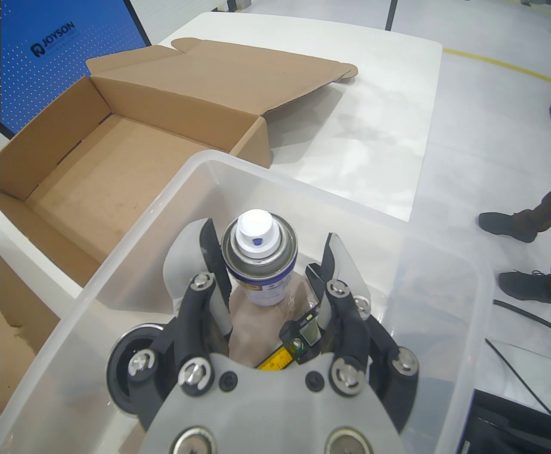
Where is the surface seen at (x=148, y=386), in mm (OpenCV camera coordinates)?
(-40, 48, 63)

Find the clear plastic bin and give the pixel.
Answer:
(337,213)

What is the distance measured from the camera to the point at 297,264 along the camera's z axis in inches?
8.14

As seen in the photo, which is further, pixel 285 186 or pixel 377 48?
pixel 377 48

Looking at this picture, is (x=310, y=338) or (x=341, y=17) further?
(x=341, y=17)

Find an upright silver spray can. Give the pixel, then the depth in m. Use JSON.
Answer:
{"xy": [262, 280], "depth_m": 0.110}

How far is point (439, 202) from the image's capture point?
3.289 feet

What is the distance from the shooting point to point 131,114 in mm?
319

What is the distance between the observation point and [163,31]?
2009 mm

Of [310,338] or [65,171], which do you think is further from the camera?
[65,171]

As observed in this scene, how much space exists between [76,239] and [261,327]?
0.251 meters

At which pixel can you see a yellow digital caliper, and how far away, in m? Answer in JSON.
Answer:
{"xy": [300, 335], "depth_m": 0.167}

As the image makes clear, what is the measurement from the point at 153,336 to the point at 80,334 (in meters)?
0.040

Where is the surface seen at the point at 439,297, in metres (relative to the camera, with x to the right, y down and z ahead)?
(0.104, 0.038, 0.123)

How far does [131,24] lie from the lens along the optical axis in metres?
1.722

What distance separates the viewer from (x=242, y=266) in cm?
11.1

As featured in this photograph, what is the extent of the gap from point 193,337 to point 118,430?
18.8 centimetres

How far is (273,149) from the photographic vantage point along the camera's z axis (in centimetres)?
27.8

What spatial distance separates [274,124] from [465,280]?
287mm

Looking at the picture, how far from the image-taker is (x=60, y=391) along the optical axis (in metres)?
0.112
